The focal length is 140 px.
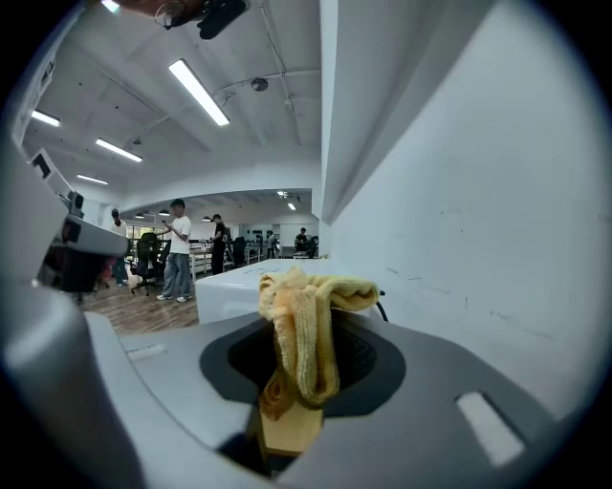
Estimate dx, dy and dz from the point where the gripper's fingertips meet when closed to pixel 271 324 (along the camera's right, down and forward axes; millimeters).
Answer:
(-14, -5, -32)

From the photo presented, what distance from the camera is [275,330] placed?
7.5 cm

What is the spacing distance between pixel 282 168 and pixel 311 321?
3136mm

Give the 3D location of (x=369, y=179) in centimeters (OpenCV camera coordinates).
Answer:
(25.8, -25.6, 54.5)

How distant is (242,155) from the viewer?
279.4 centimetres

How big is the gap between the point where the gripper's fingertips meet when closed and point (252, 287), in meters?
0.14

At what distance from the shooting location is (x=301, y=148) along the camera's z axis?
2.71 meters

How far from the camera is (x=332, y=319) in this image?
0.272 feet

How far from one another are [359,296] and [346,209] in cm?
102.0

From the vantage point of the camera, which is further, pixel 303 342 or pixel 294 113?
pixel 294 113

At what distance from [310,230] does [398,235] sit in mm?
4225

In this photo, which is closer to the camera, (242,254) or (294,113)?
(294,113)

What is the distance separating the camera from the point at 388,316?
1.182 feet

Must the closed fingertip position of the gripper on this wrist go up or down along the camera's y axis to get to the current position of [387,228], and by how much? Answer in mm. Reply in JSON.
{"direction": "up", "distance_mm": 90}

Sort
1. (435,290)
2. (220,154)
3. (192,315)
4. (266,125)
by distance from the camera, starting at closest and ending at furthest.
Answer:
(435,290), (192,315), (266,125), (220,154)

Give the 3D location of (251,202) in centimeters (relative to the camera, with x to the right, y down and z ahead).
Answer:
(-184.3, -126.4, 455.6)

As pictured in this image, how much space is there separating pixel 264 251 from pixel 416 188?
4795 mm

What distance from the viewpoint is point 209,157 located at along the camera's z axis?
2.83 meters

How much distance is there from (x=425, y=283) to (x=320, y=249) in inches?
93.41

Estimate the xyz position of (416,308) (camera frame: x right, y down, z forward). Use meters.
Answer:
(0.232, 0.143, 0.248)

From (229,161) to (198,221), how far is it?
2820 millimetres

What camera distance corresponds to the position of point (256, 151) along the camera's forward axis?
109.07 inches

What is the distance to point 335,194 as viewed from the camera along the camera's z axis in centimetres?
123.1

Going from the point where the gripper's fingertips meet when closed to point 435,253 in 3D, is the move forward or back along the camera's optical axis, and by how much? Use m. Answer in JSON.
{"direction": "forward", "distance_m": 0.105}

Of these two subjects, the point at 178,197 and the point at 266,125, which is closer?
the point at 266,125

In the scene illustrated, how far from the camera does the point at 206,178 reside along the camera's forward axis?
2.88m

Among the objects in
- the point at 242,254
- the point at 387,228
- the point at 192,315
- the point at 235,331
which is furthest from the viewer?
the point at 242,254
